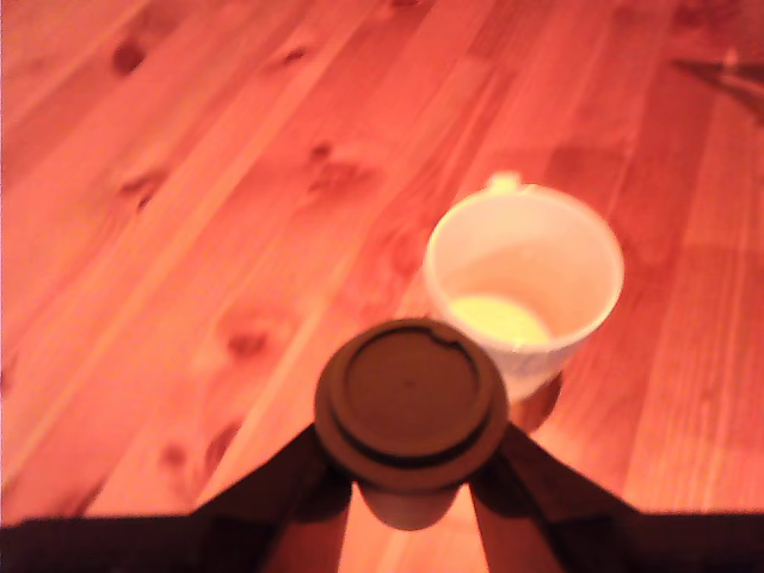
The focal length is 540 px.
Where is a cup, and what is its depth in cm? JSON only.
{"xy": [523, 265], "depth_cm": 28.7}
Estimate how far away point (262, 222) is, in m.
0.347
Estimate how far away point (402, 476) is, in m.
0.091
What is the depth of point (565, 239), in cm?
25.7
